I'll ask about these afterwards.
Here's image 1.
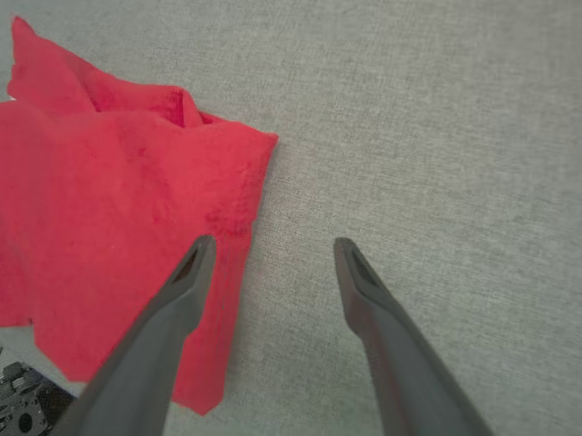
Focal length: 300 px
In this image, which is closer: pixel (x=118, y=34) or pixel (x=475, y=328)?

pixel (x=475, y=328)

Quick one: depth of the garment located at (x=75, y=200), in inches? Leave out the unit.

5.4

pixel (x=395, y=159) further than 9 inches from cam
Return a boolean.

false

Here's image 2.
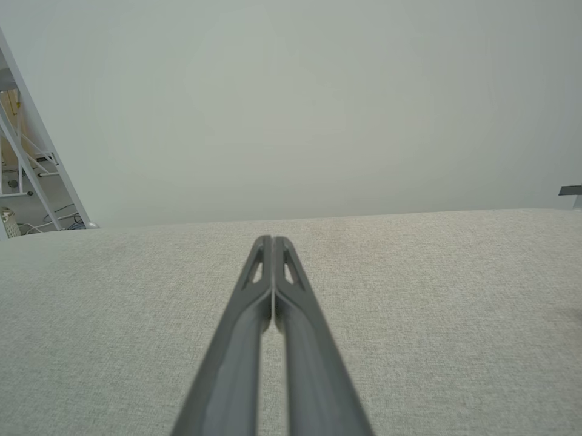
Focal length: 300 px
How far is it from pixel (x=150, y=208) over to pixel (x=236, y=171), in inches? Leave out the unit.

10.9

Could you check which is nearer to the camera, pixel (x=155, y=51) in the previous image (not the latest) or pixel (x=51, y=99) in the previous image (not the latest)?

pixel (x=51, y=99) in the previous image (not the latest)

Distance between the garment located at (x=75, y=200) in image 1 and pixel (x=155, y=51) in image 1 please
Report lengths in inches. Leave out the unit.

4.8

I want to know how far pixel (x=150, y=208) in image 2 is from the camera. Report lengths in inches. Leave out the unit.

29.9

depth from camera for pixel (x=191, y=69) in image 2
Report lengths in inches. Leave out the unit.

22.3

